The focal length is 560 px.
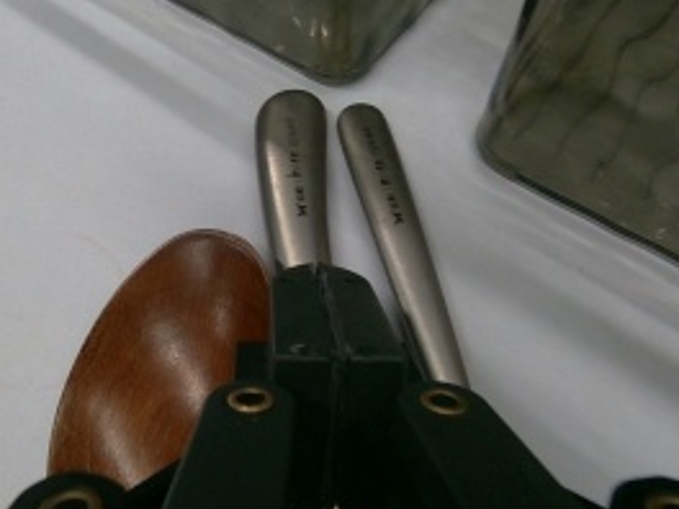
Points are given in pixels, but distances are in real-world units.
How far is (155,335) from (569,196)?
9.8cm

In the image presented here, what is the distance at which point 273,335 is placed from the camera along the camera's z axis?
0.250ft

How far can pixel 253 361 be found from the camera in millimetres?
82

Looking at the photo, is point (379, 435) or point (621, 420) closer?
point (379, 435)

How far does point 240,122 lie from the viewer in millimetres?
147

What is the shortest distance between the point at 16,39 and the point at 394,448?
165 millimetres

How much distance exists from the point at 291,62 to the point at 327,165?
3.4cm

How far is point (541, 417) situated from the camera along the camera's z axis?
11.6 centimetres

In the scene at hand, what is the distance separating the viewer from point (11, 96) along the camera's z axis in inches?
5.89

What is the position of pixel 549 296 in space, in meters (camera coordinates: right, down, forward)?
(0.044, 0.009, 0.128)

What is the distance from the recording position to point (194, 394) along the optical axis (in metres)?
0.083

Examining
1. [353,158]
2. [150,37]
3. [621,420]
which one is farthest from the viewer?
[150,37]

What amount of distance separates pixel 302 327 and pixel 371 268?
5.3 cm

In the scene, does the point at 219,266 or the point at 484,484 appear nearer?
the point at 484,484

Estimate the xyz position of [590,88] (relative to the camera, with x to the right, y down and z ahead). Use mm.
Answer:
(46, -31, 113)

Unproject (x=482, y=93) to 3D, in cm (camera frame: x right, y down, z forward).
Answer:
(3.6, -4.2, 15.4)

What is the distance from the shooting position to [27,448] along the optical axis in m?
0.107

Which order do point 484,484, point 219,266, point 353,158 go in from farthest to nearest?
point 353,158
point 219,266
point 484,484

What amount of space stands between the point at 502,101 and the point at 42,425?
0.120 m

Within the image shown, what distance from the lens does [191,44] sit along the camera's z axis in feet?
0.522

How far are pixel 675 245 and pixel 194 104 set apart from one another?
11.8cm

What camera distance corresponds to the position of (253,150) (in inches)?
5.63

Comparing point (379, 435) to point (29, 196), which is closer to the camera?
point (379, 435)
